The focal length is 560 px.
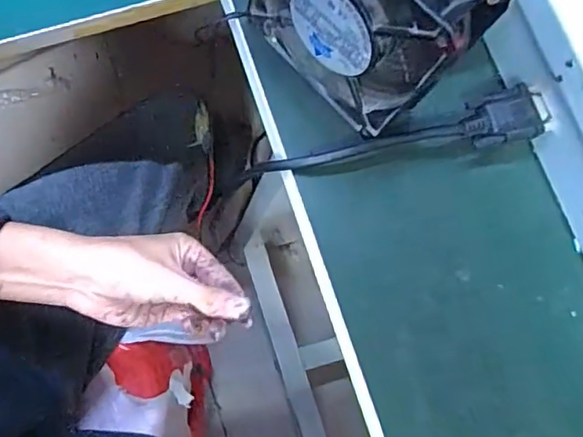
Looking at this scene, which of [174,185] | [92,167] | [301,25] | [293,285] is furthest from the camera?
[293,285]

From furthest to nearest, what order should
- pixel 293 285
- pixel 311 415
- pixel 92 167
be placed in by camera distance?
pixel 293 285
pixel 311 415
pixel 92 167

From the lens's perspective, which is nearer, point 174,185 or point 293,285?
point 174,185

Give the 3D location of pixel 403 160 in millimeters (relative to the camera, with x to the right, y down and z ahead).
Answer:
(66, -36, 377)

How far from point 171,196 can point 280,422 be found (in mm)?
613

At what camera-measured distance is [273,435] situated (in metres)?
1.049

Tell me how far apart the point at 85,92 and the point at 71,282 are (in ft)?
3.059

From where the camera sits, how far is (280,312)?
962mm

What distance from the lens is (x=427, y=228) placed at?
371 mm

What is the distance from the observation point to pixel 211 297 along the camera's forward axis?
1.149 feet

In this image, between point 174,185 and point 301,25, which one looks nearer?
point 301,25

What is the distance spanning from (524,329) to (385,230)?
0.098 m

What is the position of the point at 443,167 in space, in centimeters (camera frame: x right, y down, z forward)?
(9.1, -3.1, 38.1)

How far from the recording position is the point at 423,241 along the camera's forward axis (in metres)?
0.368

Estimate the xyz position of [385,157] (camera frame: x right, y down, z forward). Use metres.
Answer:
(0.055, -0.038, 0.376)

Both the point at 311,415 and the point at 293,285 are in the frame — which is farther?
the point at 293,285

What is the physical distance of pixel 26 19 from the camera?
366 millimetres

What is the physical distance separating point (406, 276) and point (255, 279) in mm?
639

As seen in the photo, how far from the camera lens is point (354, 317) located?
352 mm

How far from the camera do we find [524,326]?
0.368 metres

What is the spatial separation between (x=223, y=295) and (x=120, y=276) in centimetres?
6.6

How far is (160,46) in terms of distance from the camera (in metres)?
1.158

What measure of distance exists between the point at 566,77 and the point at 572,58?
10 mm
